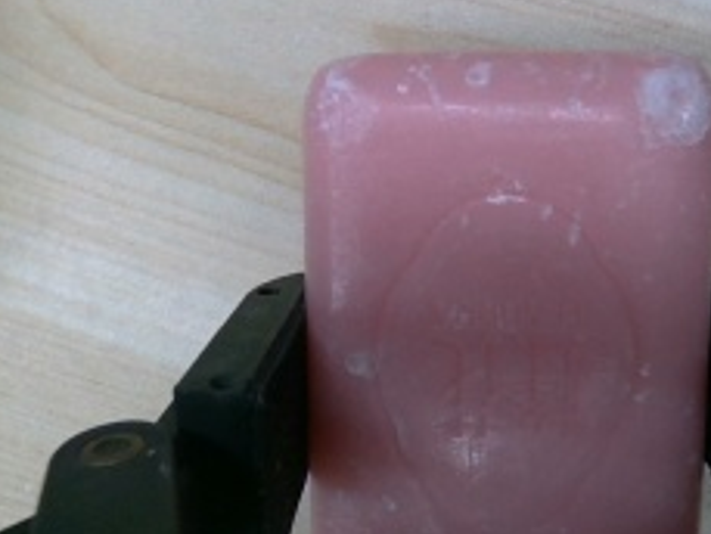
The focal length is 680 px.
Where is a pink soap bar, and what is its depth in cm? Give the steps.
Position in the image: (510, 339)
Opposite edges: (312, 344), (706, 344)
Size in pixels = 706 - 312 = 394 px
True size ≈ 4.5 cm
Distance from the camera = focal length × true size / size in pixels = 680 × 4.5 / 394 = 7.8 cm
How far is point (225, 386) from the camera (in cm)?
6.9
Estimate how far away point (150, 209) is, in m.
0.127
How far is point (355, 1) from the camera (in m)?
0.117
